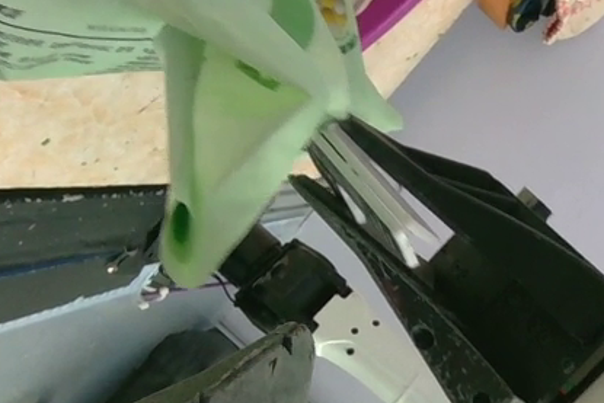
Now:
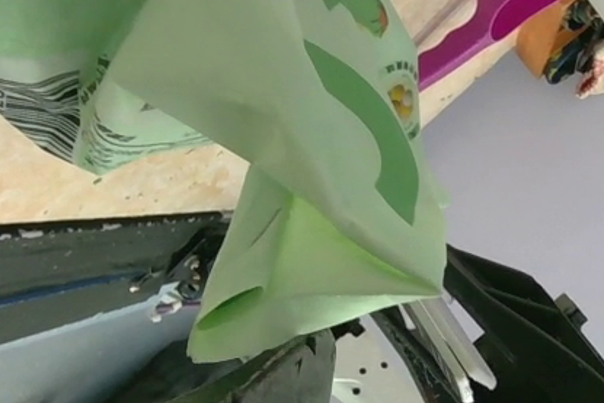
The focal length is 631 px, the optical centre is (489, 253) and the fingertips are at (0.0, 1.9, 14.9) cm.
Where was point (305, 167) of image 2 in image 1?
out of view
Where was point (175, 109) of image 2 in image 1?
out of view
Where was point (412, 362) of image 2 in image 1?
[367, 256]
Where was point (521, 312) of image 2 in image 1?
[473, 194]
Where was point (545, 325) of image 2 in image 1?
[498, 206]
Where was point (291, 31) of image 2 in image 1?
out of view
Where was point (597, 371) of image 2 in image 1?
[556, 242]
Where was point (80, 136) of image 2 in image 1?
out of view
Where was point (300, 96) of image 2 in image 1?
out of view
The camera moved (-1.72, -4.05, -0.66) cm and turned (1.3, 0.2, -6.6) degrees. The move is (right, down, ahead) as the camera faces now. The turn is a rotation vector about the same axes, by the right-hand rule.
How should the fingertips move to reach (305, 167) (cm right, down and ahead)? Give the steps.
In image 1: out of view, so can't triangulate
Estimated depth ≈ 12.9 cm
Right of the camera = (x - centre x) · depth / focal length = (305 - 489) · 12.9 / 631 = -3.8 cm
Down from the camera = (y - centre y) · depth / focal length = (167 - 253) · 12.9 / 631 = -1.8 cm
From the fingertips = (right, down, depth) - fingertips = (-3.8, -1.8, 12.9) - (0.0, 1.9, 14.9) = (-3.8, -3.7, -2.0) cm
Between the fingers? no
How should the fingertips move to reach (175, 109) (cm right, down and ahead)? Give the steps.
In image 1: out of view, so can't triangulate
Estimated depth ≈ 13.0 cm
Right of the camera = (x - centre x) · depth / focal length = (175 - 489) · 13.0 / 631 = -6.5 cm
Down from the camera = (y - centre y) · depth / focal length = (109 - 253) · 13.0 / 631 = -3.0 cm
From the fingertips = (right, down, depth) - fingertips = (-6.5, -3.0, 13.0) - (0.0, 1.9, 14.9) = (-6.5, -4.9, -1.9) cm
Between the fingers? no
